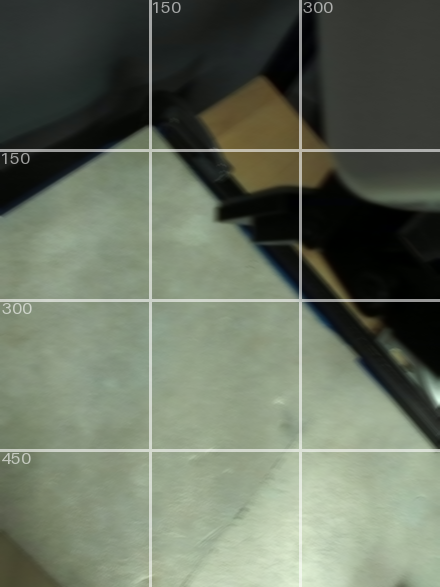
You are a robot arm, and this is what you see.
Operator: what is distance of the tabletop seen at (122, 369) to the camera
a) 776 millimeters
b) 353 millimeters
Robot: b
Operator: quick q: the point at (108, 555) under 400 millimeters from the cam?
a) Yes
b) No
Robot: a
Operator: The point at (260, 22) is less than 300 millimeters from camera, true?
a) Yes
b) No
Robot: b
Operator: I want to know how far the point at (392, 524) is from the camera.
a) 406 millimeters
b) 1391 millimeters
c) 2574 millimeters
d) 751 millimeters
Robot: a
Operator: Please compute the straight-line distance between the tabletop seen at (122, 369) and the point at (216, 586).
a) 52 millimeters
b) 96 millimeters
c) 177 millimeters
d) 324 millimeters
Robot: c
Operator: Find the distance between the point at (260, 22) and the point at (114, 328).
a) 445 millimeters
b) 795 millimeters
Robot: a
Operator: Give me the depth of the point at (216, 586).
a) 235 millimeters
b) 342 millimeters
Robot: b
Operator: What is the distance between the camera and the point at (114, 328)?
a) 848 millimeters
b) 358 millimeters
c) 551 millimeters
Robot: b
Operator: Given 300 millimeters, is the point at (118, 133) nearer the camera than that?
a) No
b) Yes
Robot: a
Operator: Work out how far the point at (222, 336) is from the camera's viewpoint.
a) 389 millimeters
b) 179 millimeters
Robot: a
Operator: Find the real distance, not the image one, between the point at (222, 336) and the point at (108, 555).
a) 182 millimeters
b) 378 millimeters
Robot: a
